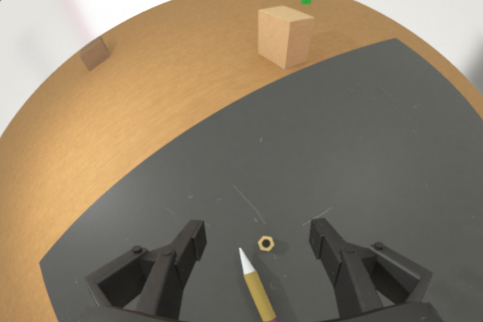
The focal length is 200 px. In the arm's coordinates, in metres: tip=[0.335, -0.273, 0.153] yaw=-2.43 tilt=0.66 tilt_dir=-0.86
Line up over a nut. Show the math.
Nut: at (266, 238)
Where the gripper would land if lowered vertically: (257, 245)
Error right in the image ~ 0.010 m
Error up in the image ~ 0.007 m
Image right, in the arm's axes = (cos(yaw), sin(yaw)) = (cos(-2.43), sin(-2.43)) = (-0.757, -0.653)
Image up, in the arm's axes = (-sin(yaw), cos(yaw)) = (0.653, -0.757)
Move = error right * image right + error up * image up = 0.010 * (-0.757, -0.653) + 0.007 * (0.653, -0.757) = (-0.003, -0.012) m
New position = tip + move = (0.335, -0.273) + (-0.003, -0.012) = (0.332, -0.285) m
Distance to move = sqrt((-0.003)**2 + (-0.012)**2) = 0.012 m
Already lined up (within 0.02 m)? 0.012 < 0.02, so yes
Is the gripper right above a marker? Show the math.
Marker: at (258, 292)
Where the gripper would land if lowered vertically: (257, 245)
Error right in the image ~ 0.000 m
Error up in the image ~ -0.053 m
Image right, in the arm's axes = (cos(yaw), sin(yaw)) = (cos(-2.43), sin(-2.43)) = (-0.757, -0.653)
Image up, in the arm's axes = (-sin(yaw), cos(yaw)) = (0.653, -0.757)
Move = error right * image right + error up * image up = 0.000 * (-0.757, -0.653) + (-0.053) * (0.653, -0.757) = (-0.035, 0.040) m
New position = tip + move = (0.335, -0.273) + (-0.035, 0.040) = (0.300, -0.233) m
Distance to move = sqrt((-0.035)**2 + 0.040**2) = 0.053 m
Lined up (within 0.02 m)? 0.053 >= 0.02, so no
